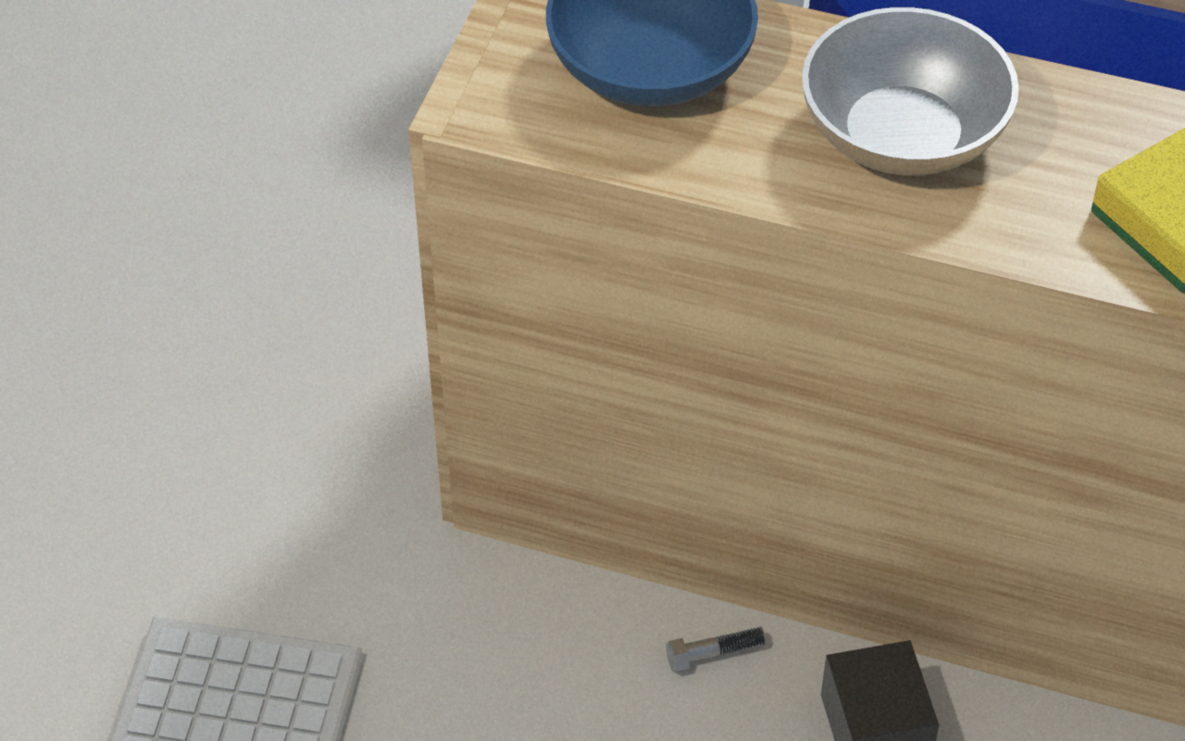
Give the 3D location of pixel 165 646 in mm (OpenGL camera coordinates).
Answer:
(-256, -166, -1457)

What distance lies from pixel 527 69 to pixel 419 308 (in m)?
0.38

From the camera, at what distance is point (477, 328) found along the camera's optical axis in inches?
53.84

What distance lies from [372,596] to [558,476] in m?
0.15

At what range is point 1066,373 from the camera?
1238 millimetres

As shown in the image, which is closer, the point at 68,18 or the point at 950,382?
the point at 950,382

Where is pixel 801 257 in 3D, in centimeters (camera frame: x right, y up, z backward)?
(10.6, 5.8, -123.5)

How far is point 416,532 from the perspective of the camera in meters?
1.53

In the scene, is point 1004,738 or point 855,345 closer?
point 855,345

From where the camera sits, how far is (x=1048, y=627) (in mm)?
1409

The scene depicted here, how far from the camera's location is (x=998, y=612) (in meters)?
1.41

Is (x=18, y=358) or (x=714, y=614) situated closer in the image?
(x=714, y=614)

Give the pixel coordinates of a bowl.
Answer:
[909,90]

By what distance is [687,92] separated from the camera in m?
1.24

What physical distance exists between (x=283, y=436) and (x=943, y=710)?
459mm

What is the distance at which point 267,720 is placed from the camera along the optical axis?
4.676ft

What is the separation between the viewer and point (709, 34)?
1298 millimetres

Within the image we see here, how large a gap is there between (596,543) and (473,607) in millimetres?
85
